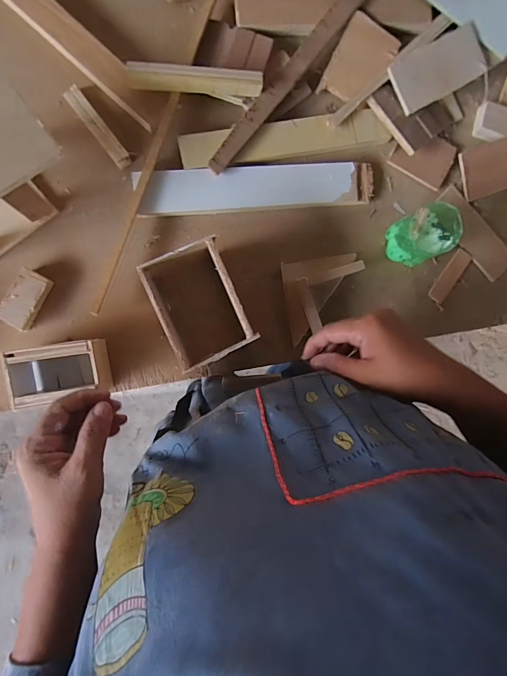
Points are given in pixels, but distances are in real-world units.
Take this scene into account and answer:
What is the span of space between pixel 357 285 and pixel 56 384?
1.222ft

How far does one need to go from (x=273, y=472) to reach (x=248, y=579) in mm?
74

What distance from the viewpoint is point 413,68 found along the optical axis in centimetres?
42.9

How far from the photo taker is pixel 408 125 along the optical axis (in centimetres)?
43.6

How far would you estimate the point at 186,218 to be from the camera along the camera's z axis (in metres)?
0.427

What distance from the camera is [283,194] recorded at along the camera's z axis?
1.432 feet

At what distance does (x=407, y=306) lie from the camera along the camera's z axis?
0.467 metres

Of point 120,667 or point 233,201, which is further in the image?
point 233,201

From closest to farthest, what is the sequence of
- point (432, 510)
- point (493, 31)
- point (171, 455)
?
point (432, 510) → point (171, 455) → point (493, 31)

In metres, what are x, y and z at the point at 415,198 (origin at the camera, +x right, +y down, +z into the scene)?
(0.203, -0.175, 0.457)

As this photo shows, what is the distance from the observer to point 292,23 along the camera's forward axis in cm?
42.1

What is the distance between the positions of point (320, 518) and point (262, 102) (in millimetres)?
421

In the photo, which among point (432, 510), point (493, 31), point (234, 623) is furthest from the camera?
point (493, 31)

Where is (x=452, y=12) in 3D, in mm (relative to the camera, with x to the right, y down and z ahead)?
(239, -392, 438)

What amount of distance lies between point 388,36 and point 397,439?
471 mm

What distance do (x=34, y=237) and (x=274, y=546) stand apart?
0.398 meters

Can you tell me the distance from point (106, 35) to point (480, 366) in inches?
55.52

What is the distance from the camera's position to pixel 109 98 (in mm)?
410

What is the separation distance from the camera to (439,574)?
16.6 cm

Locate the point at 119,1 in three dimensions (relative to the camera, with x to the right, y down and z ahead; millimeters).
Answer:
(-151, -377, 409)

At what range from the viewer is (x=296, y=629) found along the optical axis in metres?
0.161

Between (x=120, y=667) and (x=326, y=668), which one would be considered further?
(x=120, y=667)

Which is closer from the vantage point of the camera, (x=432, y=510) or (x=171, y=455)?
(x=432, y=510)
